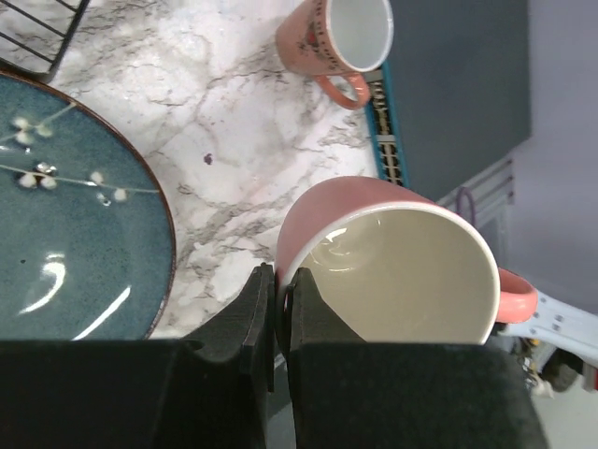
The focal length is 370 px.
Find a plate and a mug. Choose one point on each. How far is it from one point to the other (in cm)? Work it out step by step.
Plate: at (88, 252), depth ≈ 24.0 cm
Mug: at (329, 37), depth ≈ 26.3 cm
Difference in the image plane ≈ 22.2 cm
Depth difference = 26.3 − 24.0 = 2.3 cm
Distance = √(difference in the image plane² + depth difference²) = √(22.2² + 2.3²) = 22.3 cm
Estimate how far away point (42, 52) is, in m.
0.239
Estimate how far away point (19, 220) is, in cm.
21.8
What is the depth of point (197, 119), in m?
0.305
